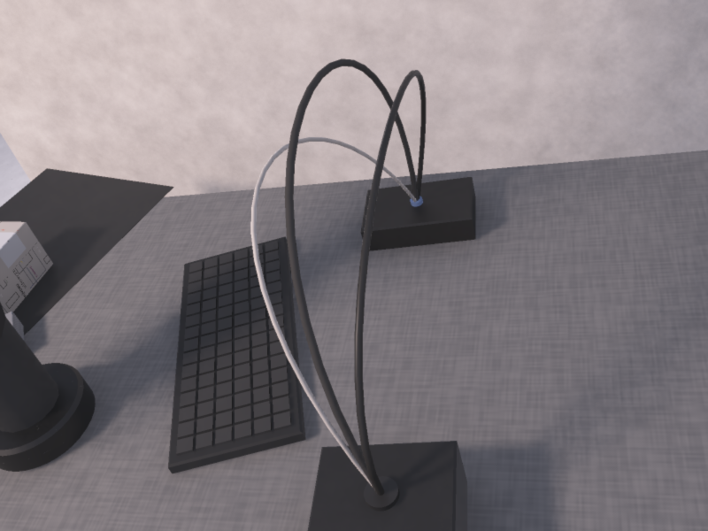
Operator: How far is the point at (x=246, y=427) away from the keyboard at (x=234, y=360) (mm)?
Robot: 90 millimeters
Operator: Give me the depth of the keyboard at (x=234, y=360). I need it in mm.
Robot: 787 millimeters
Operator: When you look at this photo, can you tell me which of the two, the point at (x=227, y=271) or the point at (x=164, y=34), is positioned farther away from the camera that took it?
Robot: The point at (x=164, y=34)
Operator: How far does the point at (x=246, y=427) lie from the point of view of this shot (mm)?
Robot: 717 millimeters
